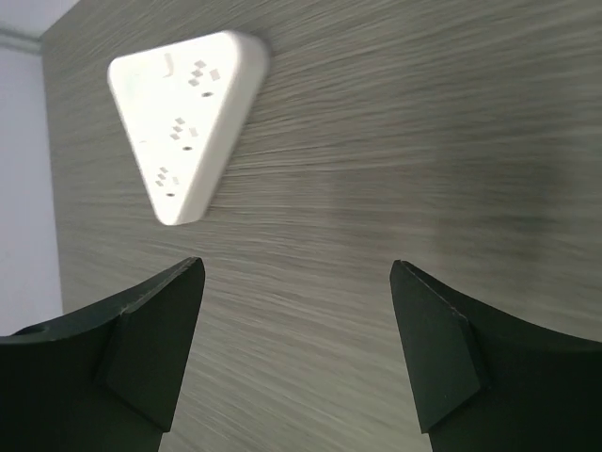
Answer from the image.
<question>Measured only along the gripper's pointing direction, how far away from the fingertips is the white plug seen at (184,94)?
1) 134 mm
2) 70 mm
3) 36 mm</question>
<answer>1) 134 mm</answer>
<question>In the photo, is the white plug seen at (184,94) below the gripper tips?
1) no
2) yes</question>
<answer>1) no</answer>
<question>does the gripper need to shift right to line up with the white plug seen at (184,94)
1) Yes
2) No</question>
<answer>2) No</answer>
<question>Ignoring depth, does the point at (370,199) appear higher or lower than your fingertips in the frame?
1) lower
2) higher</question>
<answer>2) higher</answer>
